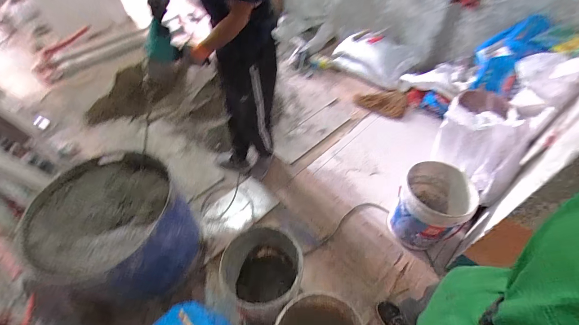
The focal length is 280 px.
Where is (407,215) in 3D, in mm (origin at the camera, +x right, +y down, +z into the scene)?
(518, 232, 1211)

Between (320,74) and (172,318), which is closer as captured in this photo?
(172,318)

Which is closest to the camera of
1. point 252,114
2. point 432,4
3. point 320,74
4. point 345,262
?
point 345,262

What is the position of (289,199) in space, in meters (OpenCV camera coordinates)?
(0.001, 0.209, 1.571)

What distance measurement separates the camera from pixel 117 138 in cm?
203.3

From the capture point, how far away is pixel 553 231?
272mm

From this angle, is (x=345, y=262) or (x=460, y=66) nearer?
(x=345, y=262)

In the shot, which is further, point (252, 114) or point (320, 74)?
point (320, 74)

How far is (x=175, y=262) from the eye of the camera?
3.894 feet

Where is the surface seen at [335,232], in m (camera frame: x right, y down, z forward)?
(0.238, 0.365, 1.438)

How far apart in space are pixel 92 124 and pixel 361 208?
1902 mm

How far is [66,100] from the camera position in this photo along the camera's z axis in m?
2.047

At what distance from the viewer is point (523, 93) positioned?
4.456 feet

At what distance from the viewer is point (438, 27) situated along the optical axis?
1.643m

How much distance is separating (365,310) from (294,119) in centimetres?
123.8

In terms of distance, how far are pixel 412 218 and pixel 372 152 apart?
62.3cm

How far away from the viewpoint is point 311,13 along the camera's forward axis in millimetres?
2082

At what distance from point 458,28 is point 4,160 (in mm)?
2364

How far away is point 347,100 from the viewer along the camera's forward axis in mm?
1970

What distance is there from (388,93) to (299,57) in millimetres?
776

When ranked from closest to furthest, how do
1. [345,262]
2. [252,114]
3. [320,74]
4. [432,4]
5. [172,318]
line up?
[172,318] → [345,262] → [432,4] → [252,114] → [320,74]

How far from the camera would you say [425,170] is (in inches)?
48.79

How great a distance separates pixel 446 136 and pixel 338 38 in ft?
4.496
